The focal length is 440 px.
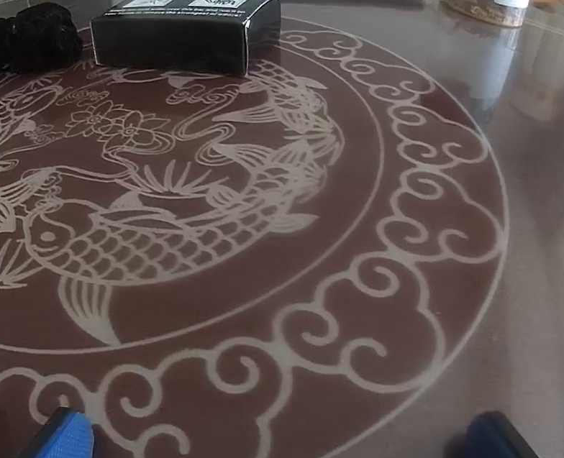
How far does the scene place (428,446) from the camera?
104mm

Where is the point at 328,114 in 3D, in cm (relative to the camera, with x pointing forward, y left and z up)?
(20.7, -2.2, 5.5)

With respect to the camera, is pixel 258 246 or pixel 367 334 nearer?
pixel 367 334

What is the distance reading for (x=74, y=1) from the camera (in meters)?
0.37

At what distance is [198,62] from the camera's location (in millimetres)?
233

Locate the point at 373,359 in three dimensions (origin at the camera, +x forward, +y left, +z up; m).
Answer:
(0.122, -0.027, -0.037)

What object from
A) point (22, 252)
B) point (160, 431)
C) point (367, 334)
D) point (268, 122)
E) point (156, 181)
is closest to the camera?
point (160, 431)

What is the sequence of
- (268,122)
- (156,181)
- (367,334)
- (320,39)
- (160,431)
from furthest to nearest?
1. (320,39)
2. (268,122)
3. (156,181)
4. (367,334)
5. (160,431)

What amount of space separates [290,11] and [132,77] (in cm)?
14.0

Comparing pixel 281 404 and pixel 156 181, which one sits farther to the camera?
pixel 156 181

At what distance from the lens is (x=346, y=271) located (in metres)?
0.14

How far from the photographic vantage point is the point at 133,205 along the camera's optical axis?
16.4cm

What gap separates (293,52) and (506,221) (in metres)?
0.16

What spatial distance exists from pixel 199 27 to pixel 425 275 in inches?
6.75

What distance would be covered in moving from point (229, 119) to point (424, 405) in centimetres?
15.0

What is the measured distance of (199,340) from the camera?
0.13m

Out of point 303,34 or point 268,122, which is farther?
point 303,34

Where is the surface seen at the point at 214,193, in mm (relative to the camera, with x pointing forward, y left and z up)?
(168, 26, 14)

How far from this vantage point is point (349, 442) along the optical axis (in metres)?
0.11

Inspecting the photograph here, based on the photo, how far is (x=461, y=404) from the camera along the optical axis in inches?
4.41

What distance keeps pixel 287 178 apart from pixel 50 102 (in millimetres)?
155

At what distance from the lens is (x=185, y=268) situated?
144 millimetres

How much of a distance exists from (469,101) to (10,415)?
10.06 inches
